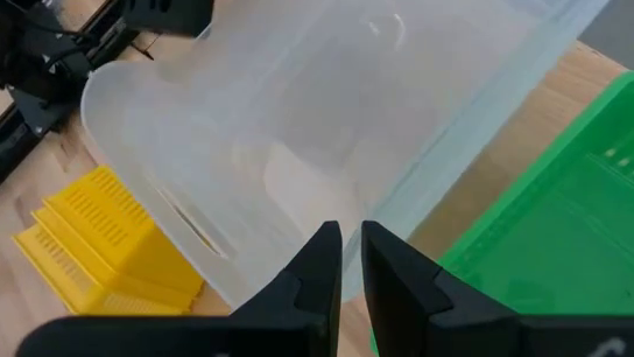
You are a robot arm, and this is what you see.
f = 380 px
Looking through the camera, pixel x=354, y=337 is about 14.3 inches away.
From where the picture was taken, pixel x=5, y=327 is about 19.5 inches away.
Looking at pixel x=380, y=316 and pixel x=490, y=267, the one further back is pixel x=490, y=267.
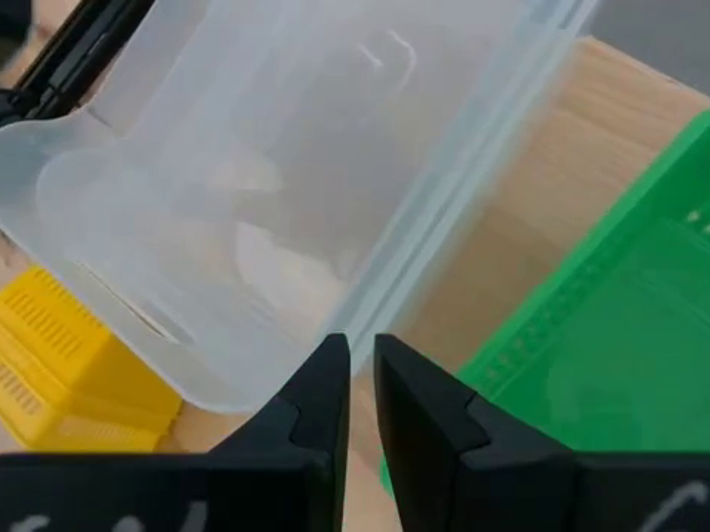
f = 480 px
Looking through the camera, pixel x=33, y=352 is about 11.5 inches away.
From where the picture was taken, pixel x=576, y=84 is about 9.0 inches away.
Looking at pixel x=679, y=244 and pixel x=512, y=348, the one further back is pixel x=679, y=244.
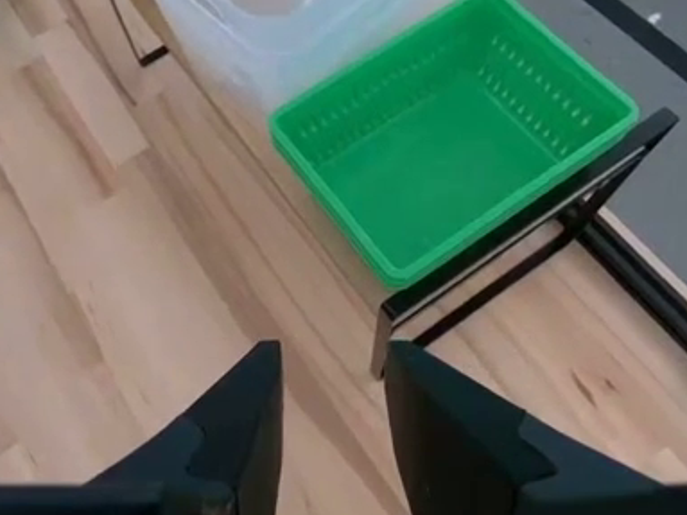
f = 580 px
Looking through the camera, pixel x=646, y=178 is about 57.5 inches away.
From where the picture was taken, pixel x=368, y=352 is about 19.0 inches away.
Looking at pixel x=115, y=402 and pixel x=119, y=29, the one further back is pixel x=119, y=29.
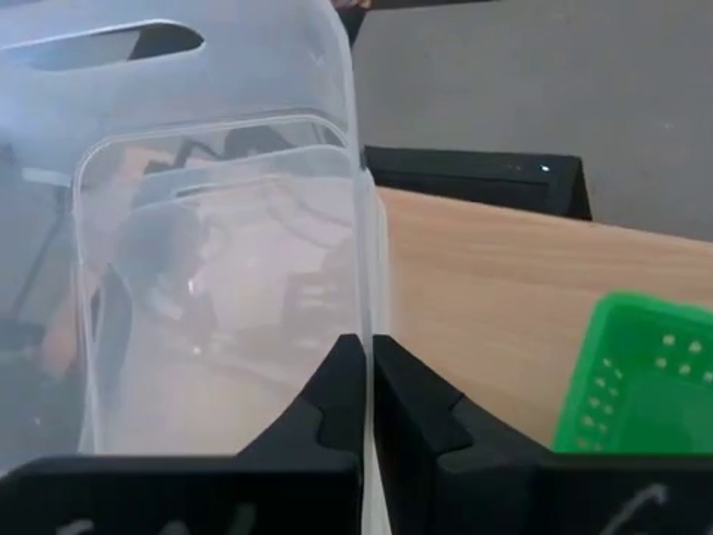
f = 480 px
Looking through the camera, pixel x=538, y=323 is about 9.0 inches away.
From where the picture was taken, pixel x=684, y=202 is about 43.1 inches away.
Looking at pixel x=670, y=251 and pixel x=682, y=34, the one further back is pixel x=682, y=34.
